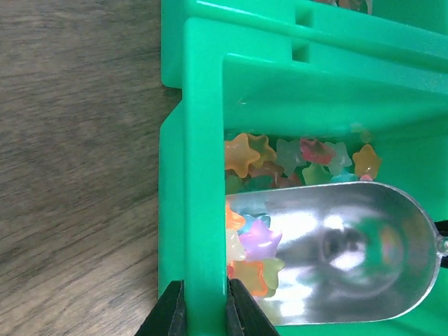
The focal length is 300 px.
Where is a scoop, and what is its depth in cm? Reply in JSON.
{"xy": [361, 250], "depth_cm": 13.7}
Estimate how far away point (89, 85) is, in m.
0.142
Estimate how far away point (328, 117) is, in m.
0.138
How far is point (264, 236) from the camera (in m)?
0.138
